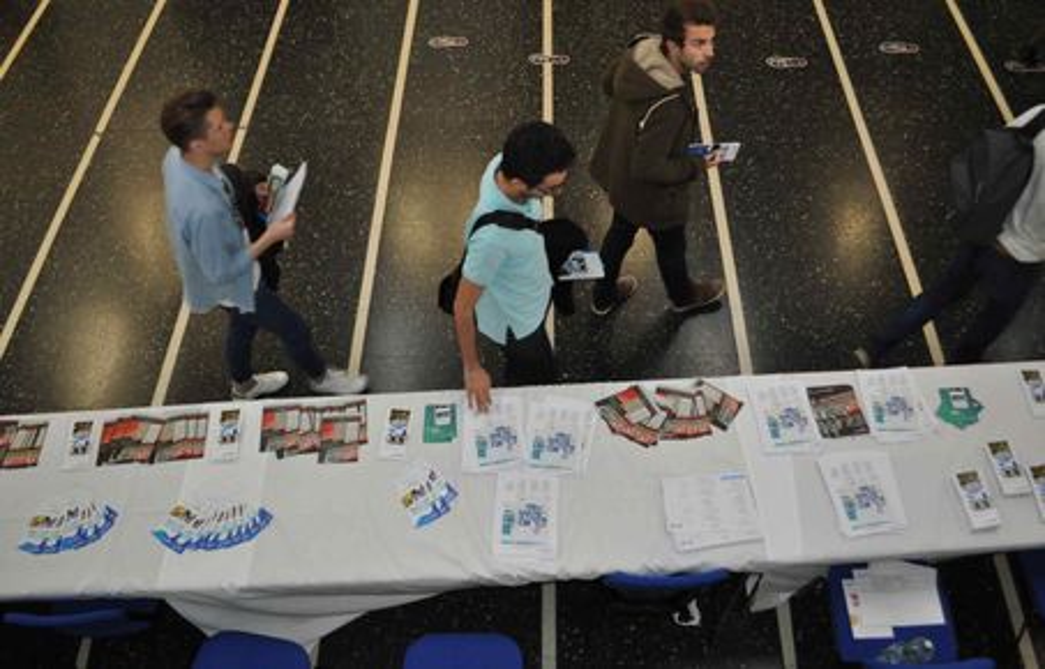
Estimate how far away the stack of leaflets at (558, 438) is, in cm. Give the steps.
Opposite edges: (558, 397), (558, 470)
True span: about 29.7 cm
Apparent span = 470 - 397 = 73 px
Focal length: about 780 px
Distance = focal length * true span / apparent span = 780 * 29.7 / 73 = 317.3 cm
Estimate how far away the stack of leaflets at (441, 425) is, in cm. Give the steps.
Opposite edges: (439, 403), (439, 443)
True span: about 16.4 cm
Apparent span = 443 - 403 = 40 px
Distance = focal length * true span / apparent span = 780 * 16.4 / 40 = 319.8 cm
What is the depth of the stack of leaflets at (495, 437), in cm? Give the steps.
Opposite edges: (497, 395), (497, 469)
True span: about 29.8 cm
Apparent span = 469 - 395 = 74 px
Distance = focal length * true span / apparent span = 780 * 29.8 / 74 = 314.1 cm
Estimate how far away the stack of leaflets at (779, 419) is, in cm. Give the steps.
Opposite edges: (772, 376), (794, 452)
True span: about 32.1 cm
Apparent span = sqrt((794 - 772)^2 + (452 - 376)^2) = 79 px
Distance = focal length * true span / apparent span = 780 * 32.1 / 79 = 316.9 cm
